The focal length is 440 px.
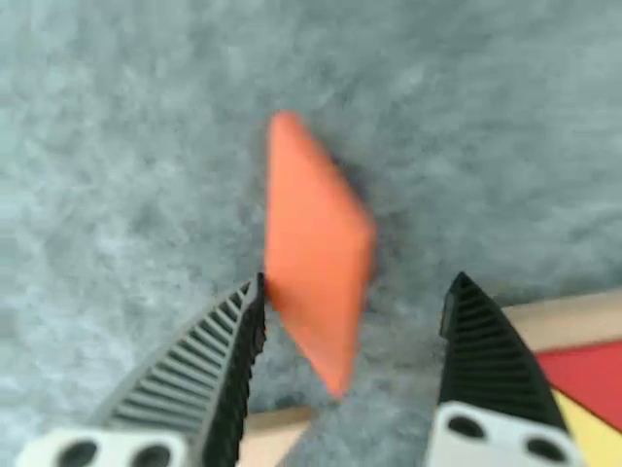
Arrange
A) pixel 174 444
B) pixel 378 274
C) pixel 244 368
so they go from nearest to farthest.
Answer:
1. pixel 174 444
2. pixel 244 368
3. pixel 378 274

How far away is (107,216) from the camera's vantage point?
0.381ft

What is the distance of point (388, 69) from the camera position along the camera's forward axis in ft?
0.355

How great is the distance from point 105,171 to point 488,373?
0.333 ft

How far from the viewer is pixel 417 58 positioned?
108 millimetres

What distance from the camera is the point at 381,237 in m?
0.119

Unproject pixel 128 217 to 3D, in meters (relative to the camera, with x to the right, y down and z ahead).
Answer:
(-0.048, -0.004, 0.116)

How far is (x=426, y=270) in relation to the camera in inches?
4.79

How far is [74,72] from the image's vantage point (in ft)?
0.351

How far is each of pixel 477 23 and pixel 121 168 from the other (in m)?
0.095

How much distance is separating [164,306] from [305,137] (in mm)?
61

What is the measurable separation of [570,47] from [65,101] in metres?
0.125

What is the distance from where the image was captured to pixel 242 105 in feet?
0.359

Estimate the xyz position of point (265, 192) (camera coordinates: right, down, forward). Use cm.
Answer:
(-1.2, -1.1, 11.5)

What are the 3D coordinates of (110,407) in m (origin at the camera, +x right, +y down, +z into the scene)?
(-0.036, 0.031, 0.080)

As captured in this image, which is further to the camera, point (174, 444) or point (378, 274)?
point (378, 274)

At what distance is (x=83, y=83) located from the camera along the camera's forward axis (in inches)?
4.24

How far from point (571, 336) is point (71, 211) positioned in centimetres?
13.8

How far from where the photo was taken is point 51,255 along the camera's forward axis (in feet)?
0.388

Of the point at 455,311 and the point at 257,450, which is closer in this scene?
the point at 455,311

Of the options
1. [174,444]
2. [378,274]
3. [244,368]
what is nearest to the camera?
[174,444]

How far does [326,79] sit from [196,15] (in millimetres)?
34

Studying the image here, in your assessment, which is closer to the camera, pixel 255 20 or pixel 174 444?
pixel 174 444
